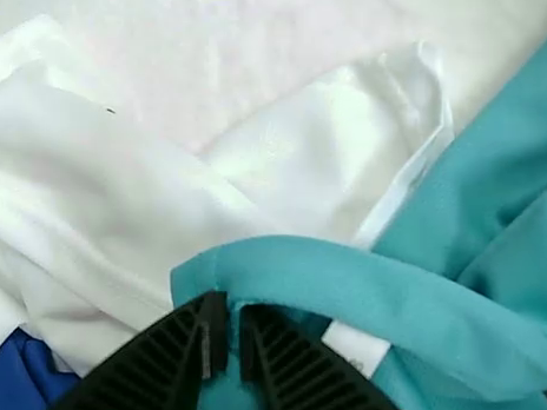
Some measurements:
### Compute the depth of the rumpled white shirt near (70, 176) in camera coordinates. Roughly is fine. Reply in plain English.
Around 18 cm.

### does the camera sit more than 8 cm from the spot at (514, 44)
Yes.

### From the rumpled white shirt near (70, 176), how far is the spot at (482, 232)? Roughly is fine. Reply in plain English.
My estimate is 13 cm.

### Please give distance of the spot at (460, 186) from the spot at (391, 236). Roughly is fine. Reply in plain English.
I get 2 cm.

